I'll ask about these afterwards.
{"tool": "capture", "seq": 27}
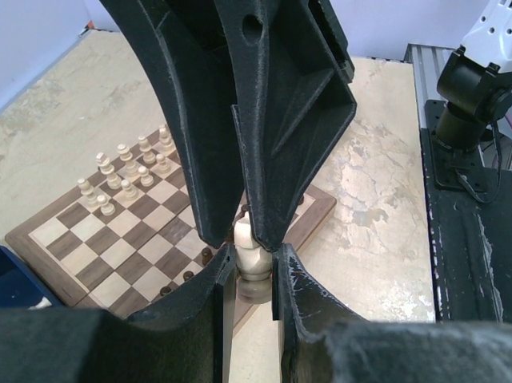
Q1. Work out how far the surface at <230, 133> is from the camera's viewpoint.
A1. 6.3 inches

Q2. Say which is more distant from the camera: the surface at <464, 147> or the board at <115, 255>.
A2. The surface at <464, 147>

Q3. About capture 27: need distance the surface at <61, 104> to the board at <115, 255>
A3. 14.5 inches

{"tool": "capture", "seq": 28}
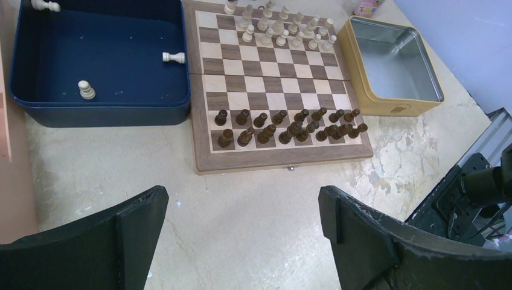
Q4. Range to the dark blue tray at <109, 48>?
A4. 14.6 inches

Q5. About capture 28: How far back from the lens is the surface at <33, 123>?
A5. 12.2 inches

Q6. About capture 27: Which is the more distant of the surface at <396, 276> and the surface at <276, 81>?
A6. The surface at <396, 276>

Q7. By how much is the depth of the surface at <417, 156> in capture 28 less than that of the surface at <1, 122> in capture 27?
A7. 4.0 inches

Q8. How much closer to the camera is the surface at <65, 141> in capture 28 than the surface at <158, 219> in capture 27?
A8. 4.4 inches

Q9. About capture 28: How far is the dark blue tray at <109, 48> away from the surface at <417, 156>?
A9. 22.2 inches

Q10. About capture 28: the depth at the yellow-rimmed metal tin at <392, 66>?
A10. 22.2 inches

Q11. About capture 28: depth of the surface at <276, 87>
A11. 16.3 inches

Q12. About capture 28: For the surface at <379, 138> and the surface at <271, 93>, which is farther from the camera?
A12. The surface at <379, 138>

